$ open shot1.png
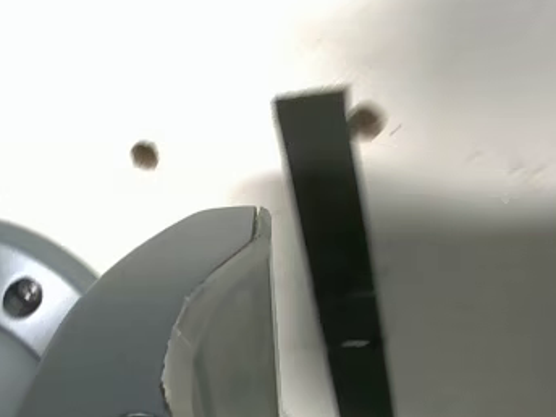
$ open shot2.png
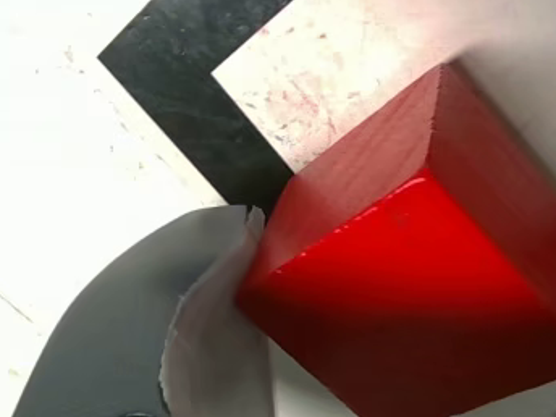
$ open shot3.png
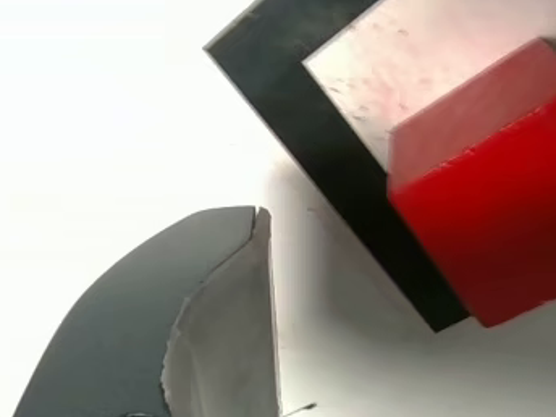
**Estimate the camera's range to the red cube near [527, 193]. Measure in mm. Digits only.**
123

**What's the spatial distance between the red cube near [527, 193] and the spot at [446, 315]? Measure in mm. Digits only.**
74

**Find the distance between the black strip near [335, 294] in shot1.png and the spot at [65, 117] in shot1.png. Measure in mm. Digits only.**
96

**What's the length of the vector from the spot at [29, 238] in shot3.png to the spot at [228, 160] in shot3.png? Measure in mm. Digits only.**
74

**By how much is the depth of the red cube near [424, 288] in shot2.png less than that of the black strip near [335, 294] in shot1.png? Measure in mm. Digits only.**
101

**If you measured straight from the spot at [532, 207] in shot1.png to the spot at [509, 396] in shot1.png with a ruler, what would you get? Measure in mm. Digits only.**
67

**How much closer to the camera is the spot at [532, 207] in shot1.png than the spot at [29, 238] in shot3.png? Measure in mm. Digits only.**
31

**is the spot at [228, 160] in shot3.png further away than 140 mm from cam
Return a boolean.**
True

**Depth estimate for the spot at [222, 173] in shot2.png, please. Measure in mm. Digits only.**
146

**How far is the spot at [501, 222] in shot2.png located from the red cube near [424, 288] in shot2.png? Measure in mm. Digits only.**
15

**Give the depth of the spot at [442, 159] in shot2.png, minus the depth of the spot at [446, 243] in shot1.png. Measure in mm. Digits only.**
-89

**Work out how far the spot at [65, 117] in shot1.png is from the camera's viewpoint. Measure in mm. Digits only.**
185

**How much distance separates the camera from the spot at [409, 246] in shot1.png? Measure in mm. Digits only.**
182

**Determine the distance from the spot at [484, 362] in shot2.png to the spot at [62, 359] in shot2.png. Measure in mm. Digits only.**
63

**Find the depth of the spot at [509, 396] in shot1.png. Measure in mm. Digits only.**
198

